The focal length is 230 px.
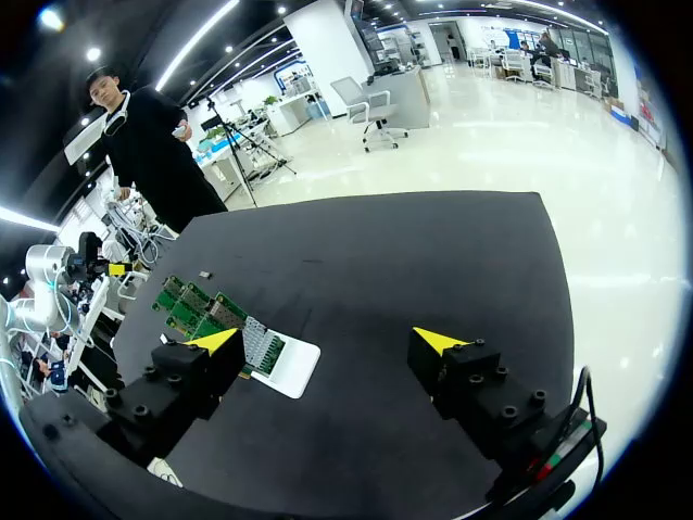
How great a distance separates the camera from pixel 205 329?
18.1 cm

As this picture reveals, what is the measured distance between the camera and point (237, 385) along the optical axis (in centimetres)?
28.7

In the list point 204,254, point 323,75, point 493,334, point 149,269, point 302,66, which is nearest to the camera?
point 493,334

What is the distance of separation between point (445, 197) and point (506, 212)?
0.118 m

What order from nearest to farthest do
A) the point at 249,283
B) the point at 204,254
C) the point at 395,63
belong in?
the point at 249,283, the point at 204,254, the point at 395,63

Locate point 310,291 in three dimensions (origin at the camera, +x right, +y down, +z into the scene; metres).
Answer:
(-0.058, 0.050, 0.361)

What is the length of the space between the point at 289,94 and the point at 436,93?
9.834ft

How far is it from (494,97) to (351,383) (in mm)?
4645

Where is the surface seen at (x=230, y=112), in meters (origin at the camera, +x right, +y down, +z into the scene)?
(-2.654, -3.444, 4.034)

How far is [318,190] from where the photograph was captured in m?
2.230

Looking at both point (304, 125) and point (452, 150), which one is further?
point (304, 125)

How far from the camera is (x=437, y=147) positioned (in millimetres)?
2048

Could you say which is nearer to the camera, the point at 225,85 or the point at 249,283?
the point at 249,283

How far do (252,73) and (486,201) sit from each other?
256.72 inches

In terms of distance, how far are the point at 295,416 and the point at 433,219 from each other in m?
0.358

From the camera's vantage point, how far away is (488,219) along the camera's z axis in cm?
31.6

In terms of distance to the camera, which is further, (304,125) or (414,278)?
(304,125)

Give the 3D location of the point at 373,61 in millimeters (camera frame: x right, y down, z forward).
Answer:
(554, -3623, 3009)

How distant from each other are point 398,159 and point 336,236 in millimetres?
2030

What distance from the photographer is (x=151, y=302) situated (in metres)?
0.556

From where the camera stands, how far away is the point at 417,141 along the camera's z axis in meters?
2.253

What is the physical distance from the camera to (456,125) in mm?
2265

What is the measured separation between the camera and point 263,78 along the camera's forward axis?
14.005ft
